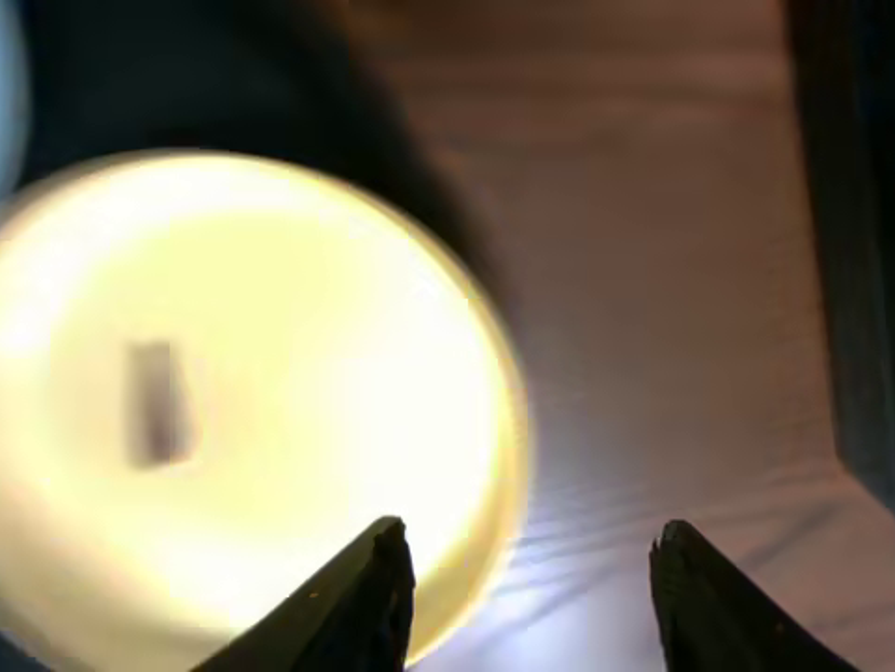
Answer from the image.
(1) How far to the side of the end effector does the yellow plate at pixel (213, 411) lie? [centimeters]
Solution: 10.8 centimeters left
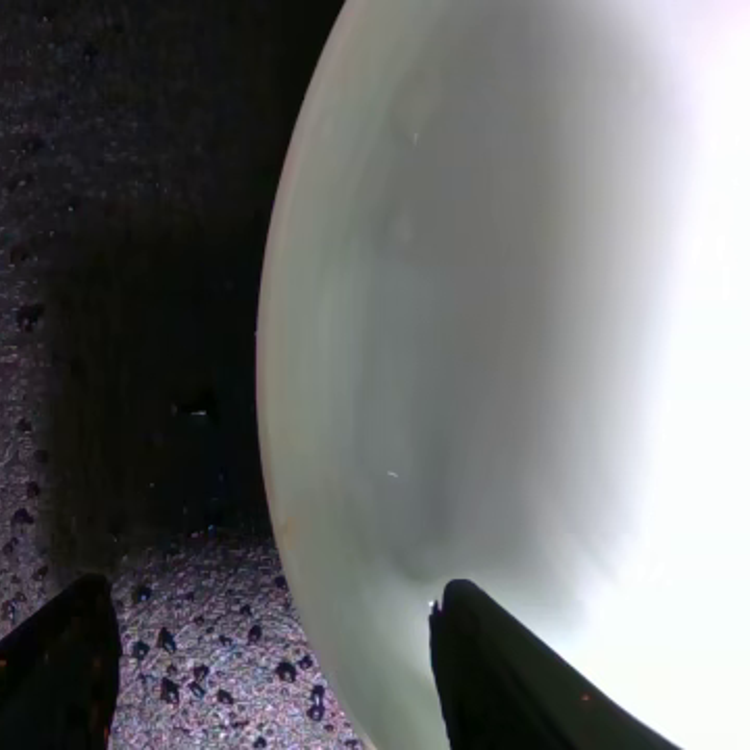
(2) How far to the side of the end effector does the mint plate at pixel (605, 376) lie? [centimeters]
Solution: 5.2 centimeters right
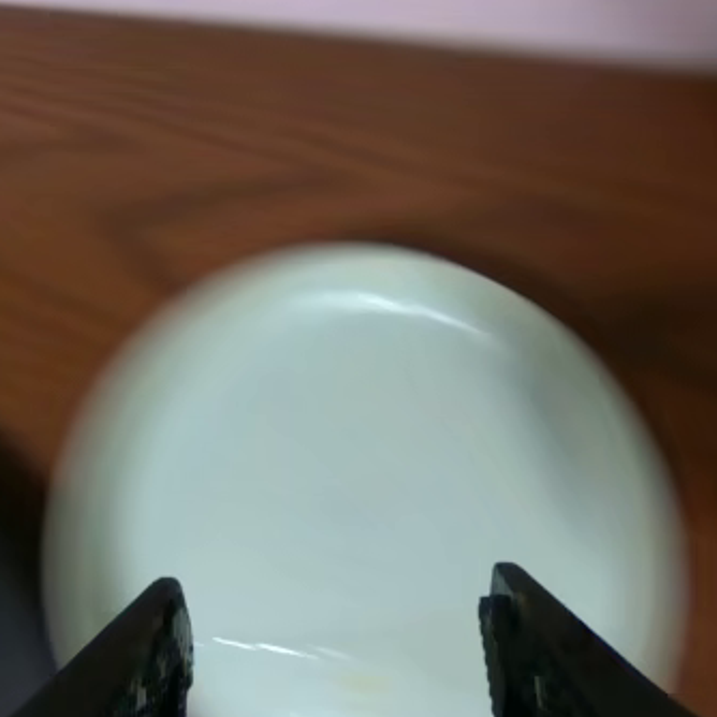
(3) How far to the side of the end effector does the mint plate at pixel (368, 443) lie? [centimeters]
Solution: 1.6 centimeters right
